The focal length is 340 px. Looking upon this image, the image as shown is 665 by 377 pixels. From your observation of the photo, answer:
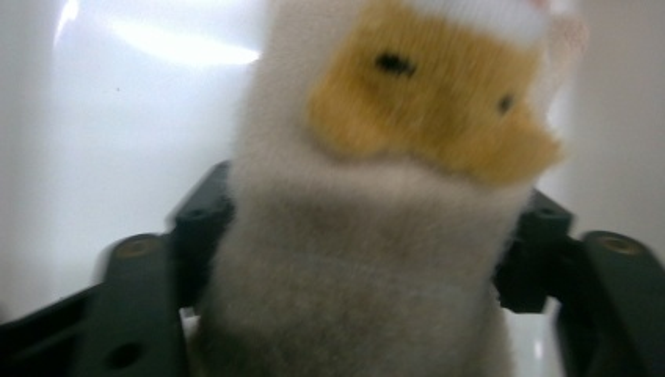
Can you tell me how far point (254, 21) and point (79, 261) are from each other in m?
0.100

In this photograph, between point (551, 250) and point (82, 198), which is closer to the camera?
point (551, 250)

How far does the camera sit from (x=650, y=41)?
148 mm

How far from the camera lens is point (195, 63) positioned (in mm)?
117

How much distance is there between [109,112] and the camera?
0.111 meters

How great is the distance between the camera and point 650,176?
148 millimetres

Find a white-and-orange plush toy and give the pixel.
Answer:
[377, 204]

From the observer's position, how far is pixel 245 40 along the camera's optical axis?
0.120 metres

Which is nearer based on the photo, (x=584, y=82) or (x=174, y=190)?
(x=174, y=190)

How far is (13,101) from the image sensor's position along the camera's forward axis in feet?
0.340

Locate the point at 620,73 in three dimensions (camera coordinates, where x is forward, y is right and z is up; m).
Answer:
(0.145, 0.124, 0.050)

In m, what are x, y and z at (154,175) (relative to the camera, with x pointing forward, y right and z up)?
(0.114, -0.060, 0.005)

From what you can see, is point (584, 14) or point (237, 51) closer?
point (237, 51)

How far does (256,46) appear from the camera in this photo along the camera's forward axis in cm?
12.1

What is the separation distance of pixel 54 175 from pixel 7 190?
0.012 meters

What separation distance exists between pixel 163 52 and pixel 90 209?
5.7 cm

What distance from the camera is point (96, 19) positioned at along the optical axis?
0.112 m

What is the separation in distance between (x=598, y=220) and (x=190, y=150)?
166mm
